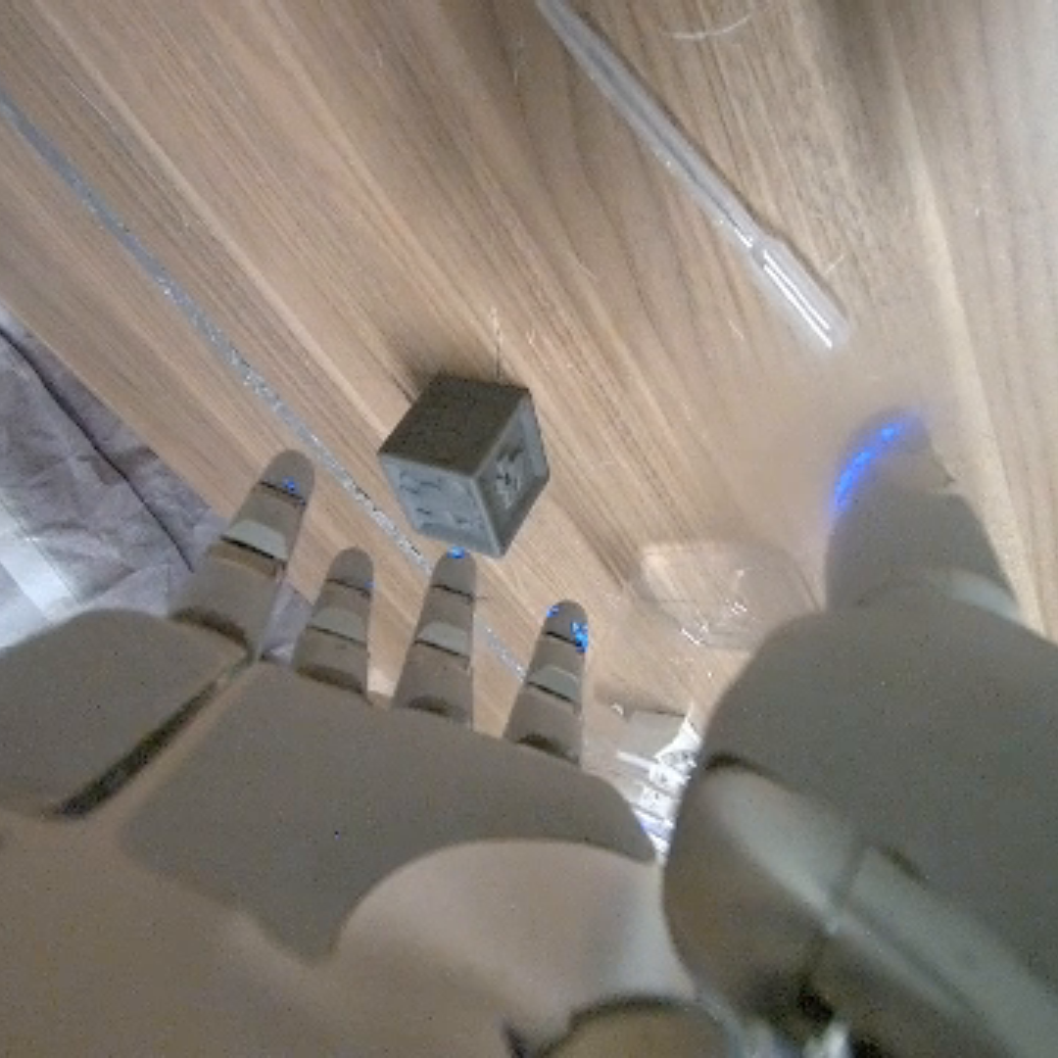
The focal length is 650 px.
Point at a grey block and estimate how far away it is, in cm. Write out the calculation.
Position in the image: (465, 456)
Edge pixels: (423, 533), (510, 387)
Apparent size = sqrt((510 - 423)**2 + (533 - 387)**2) = 170 px
Actual size ~ 7.9 cm
Depth = focal length * actual size / apparent size = 650 * 7.9 / 170 = 30.2 cm
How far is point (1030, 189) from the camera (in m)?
0.161
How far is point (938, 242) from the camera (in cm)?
17.8
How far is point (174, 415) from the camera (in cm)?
52.7
